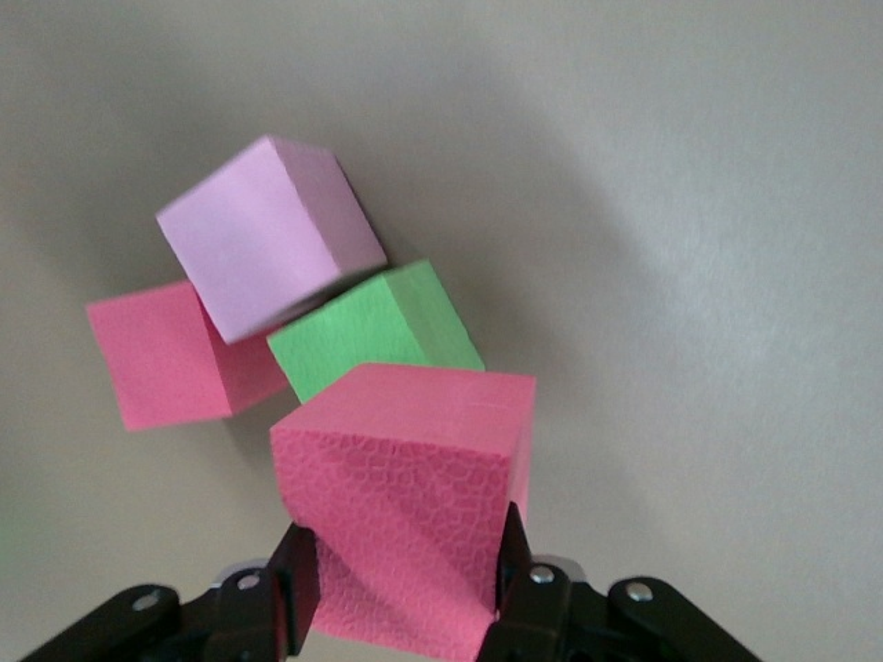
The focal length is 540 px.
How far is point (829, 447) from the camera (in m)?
0.229
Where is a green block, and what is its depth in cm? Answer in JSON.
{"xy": [377, 331], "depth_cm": 20.5}
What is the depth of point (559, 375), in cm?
25.1
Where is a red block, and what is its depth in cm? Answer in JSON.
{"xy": [403, 517], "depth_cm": 12.6}
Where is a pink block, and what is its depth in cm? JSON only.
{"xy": [269, 235], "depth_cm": 20.5}
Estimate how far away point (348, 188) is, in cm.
25.2
